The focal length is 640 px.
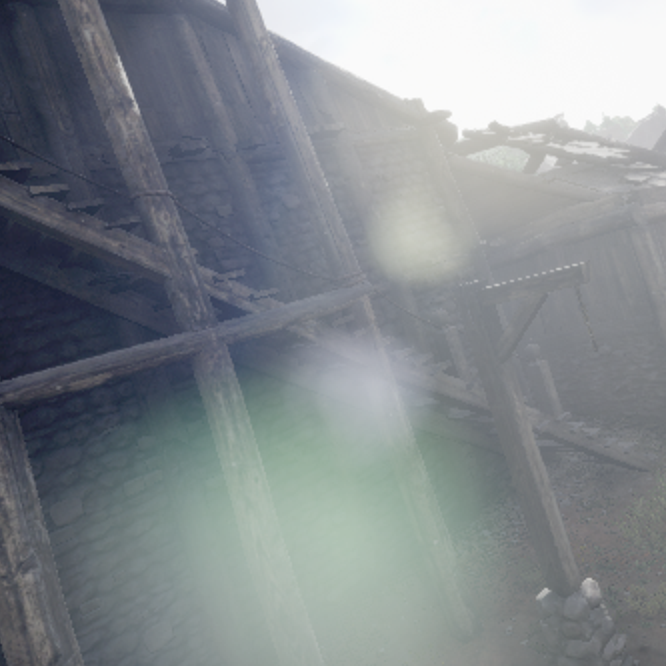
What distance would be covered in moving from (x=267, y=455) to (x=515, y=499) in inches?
210

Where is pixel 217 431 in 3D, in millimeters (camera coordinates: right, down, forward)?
(-1281, 1098, 7504)

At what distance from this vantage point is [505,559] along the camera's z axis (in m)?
10.4

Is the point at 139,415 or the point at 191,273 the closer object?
the point at 191,273

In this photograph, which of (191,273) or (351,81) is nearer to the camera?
(191,273)

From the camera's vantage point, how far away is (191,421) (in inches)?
378

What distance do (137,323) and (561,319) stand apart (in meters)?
10.6

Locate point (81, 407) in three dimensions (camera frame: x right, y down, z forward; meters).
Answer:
(-3.26, 0.95, 8.84)

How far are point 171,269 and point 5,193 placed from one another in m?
1.77

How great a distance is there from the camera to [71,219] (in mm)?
7029

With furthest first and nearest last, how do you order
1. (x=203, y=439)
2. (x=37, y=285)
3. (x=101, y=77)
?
(x=203, y=439) → (x=37, y=285) → (x=101, y=77)

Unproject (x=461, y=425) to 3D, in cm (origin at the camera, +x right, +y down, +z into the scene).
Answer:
(252, 177, 1231)

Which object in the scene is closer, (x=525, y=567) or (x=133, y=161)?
(x=133, y=161)

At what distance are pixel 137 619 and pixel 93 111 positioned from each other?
7061mm

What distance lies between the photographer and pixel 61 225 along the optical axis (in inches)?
274

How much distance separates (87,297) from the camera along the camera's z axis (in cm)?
892

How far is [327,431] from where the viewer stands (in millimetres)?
10786

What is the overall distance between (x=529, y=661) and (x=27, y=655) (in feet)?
18.8

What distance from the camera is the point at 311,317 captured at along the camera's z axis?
27.5 feet

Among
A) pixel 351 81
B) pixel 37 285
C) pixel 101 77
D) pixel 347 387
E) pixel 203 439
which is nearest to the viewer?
pixel 101 77

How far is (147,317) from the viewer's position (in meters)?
9.31

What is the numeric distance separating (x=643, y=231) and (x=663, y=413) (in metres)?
4.12

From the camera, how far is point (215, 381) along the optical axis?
24.6 ft
